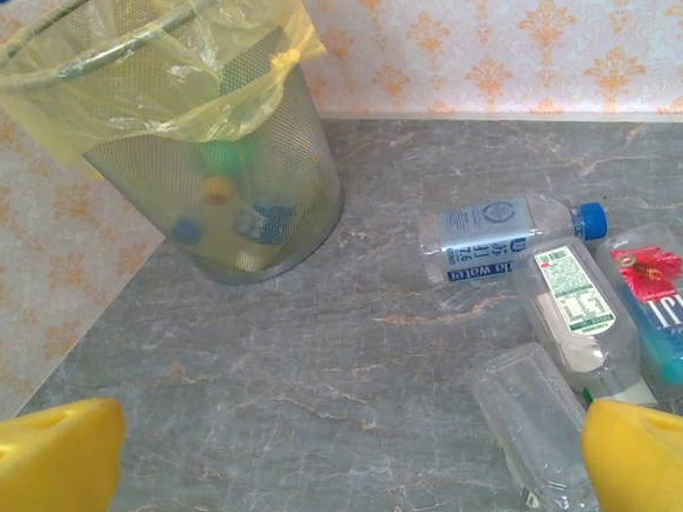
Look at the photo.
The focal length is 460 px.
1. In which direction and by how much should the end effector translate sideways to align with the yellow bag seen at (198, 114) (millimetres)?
118 millimetres left
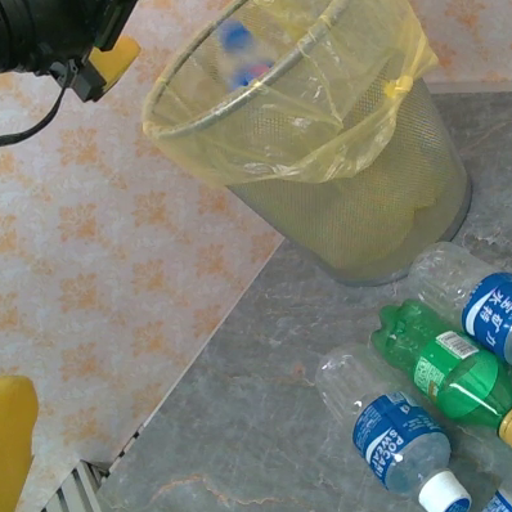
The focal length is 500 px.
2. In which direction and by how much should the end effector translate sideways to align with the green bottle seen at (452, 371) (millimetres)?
123 millimetres right
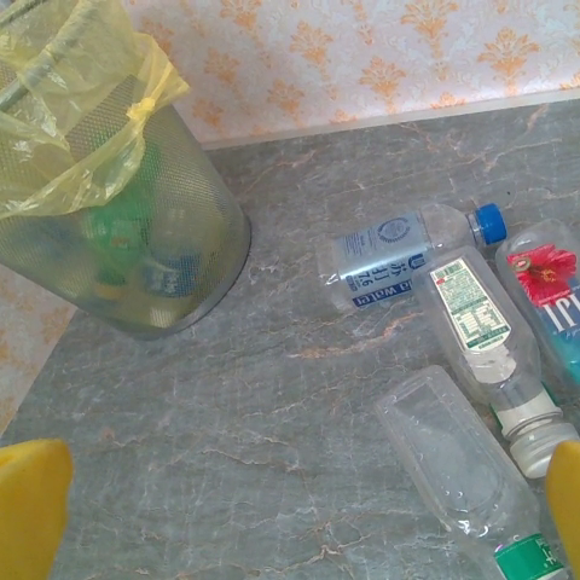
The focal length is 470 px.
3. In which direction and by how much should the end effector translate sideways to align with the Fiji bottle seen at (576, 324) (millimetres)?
170 millimetres right
